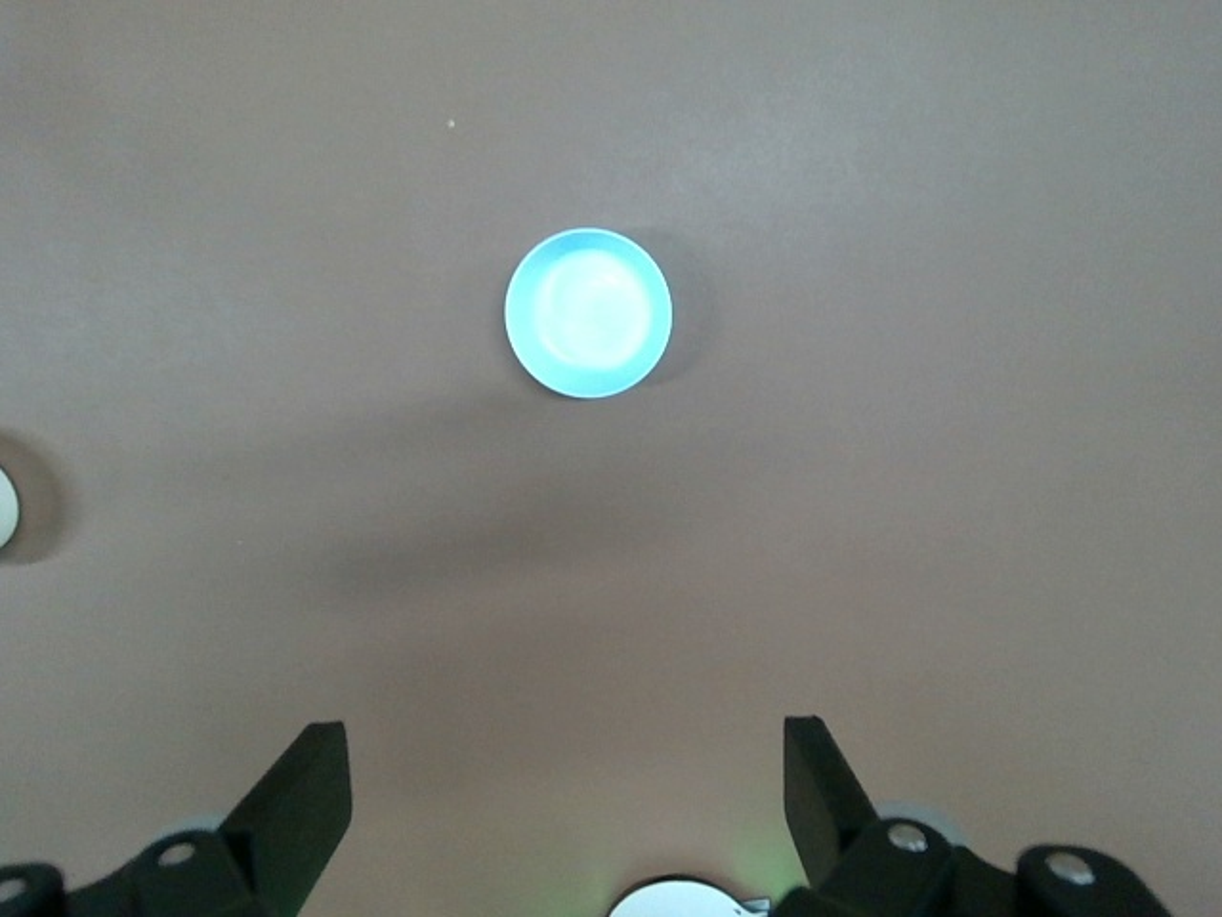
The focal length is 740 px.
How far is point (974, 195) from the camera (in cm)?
53.7
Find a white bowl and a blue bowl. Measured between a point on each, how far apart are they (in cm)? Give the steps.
White bowl: at (6, 507), depth ≈ 60.4 cm
Blue bowl: at (587, 314), depth ≈ 57.0 cm
Difference in the image plane ≈ 50.4 cm
Depth difference = 60.4 - 57.0 = 3.4 cm
Distance = sqrt(difference in the image plane^2 + depth difference^2) = sqrt(50.4^2 + 3.4^2) = 50.5 cm
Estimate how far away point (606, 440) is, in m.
0.595
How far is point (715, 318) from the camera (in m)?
0.567
